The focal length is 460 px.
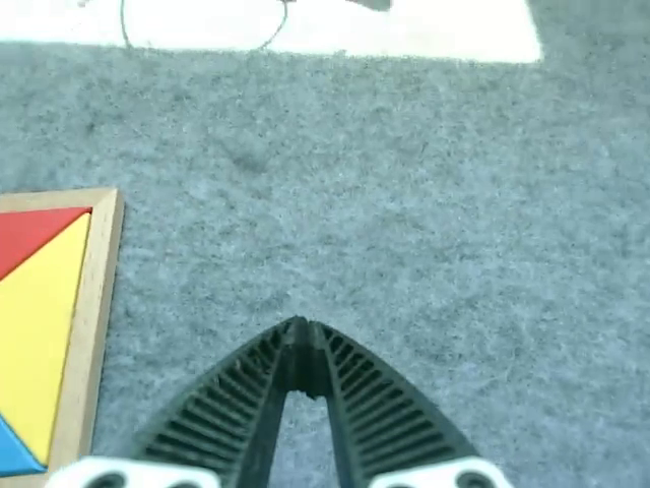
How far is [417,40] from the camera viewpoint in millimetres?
253

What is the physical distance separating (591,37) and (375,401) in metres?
0.255

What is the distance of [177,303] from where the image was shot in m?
0.182

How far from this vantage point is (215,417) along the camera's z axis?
89 mm

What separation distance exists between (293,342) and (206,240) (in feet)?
0.312

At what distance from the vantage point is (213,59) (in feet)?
0.802

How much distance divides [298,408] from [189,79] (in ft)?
0.567

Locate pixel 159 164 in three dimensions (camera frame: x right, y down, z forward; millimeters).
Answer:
(-82, -37, 213)

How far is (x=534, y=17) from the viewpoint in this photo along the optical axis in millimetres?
262

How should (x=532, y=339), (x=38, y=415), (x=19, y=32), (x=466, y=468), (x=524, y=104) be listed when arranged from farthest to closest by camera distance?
(x=19, y=32)
(x=524, y=104)
(x=532, y=339)
(x=38, y=415)
(x=466, y=468)

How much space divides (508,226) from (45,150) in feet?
0.706

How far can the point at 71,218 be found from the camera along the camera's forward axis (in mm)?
189

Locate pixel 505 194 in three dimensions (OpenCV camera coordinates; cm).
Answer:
(7.6, -2.2, 20.7)

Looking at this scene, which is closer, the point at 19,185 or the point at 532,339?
the point at 532,339

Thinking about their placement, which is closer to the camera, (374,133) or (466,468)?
(466,468)

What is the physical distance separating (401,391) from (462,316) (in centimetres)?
9.0

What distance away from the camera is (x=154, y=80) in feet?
0.777

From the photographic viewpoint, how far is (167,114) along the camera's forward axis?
227 mm

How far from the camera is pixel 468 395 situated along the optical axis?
0.544 feet

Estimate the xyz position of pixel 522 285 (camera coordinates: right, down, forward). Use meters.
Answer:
(0.076, 0.016, 0.186)

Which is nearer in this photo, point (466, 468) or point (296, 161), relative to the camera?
point (466, 468)

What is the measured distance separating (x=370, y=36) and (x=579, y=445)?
8.58 inches

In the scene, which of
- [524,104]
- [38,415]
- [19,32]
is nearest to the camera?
[38,415]
